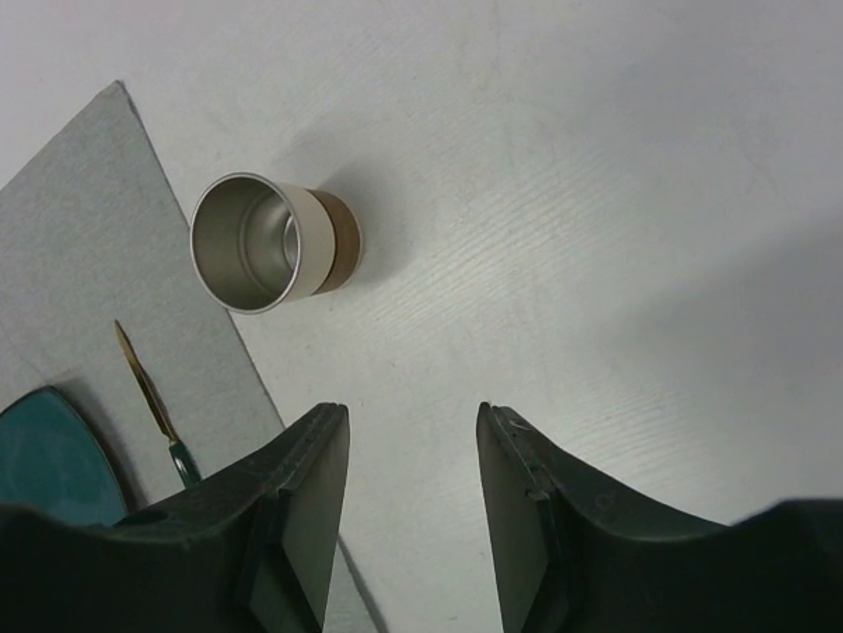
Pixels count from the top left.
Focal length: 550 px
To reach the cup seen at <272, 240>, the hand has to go left.
